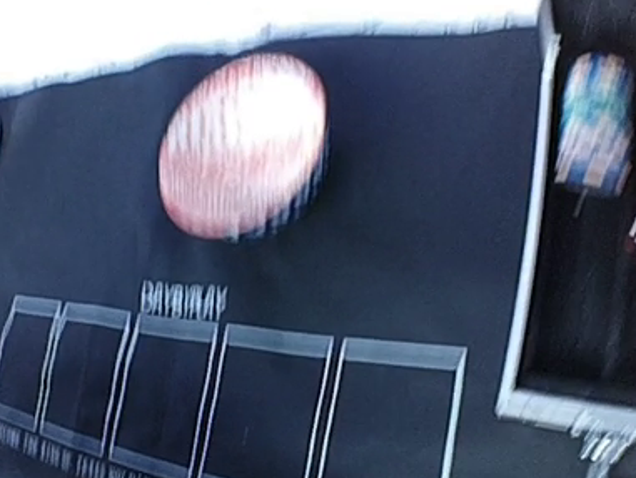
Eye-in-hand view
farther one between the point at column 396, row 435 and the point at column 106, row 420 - The point at column 106, row 420.
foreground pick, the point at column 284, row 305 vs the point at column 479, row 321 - The point at column 479, row 321.
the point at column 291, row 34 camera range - 18 inches.
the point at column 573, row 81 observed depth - 12 inches.
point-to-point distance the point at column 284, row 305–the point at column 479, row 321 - 5 inches.
